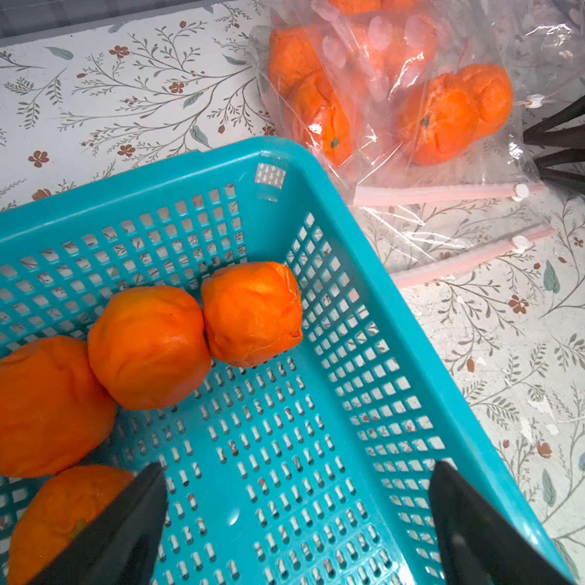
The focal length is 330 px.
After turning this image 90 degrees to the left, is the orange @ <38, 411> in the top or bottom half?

Bottom.

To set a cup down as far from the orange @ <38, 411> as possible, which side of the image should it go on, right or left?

Right.

